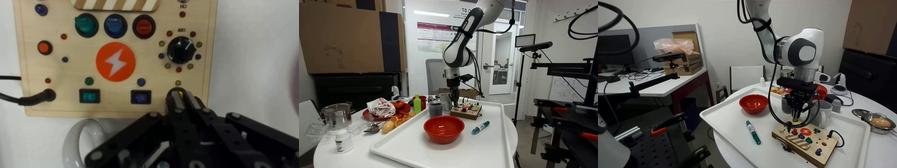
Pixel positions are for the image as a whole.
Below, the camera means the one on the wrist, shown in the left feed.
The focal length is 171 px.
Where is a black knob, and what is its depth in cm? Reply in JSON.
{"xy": [181, 50], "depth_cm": 15.6}
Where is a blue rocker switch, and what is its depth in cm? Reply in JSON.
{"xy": [140, 97], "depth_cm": 18.0}
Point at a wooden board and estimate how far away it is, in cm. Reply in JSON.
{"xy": [79, 59], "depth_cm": 17.2}
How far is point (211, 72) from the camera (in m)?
0.20
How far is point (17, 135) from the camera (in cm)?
21.8
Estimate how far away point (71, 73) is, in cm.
17.5
